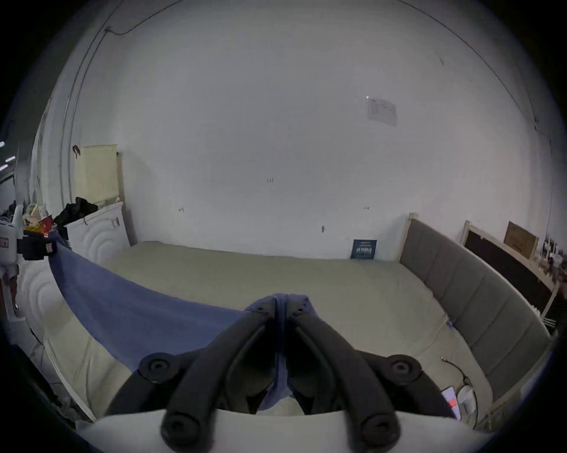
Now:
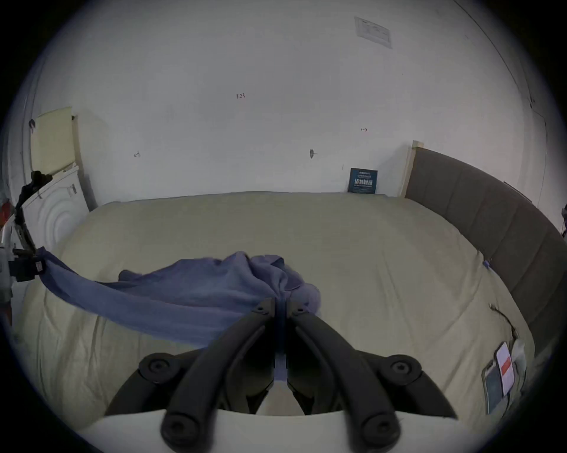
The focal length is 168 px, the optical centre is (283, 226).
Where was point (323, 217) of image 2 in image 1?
[324, 288]
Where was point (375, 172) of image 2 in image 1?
[374, 242]
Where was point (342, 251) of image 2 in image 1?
[332, 318]
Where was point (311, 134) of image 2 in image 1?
[322, 213]
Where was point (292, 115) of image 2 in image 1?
[308, 197]
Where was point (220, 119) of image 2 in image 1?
[249, 196]
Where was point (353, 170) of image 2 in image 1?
[355, 241]
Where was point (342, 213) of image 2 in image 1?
[340, 284]
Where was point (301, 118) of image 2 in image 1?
[315, 199]
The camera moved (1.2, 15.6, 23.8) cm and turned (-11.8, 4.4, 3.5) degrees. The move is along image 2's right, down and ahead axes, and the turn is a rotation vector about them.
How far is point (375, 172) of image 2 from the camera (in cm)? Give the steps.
Match in image 1: (374, 242)
Lens distortion: too large to triangulate
Depth ≈ 83.7 cm
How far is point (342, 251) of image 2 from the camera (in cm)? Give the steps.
Match in image 1: (332, 318)
Lens distortion: too large to triangulate
Depth ≈ 40.5 cm
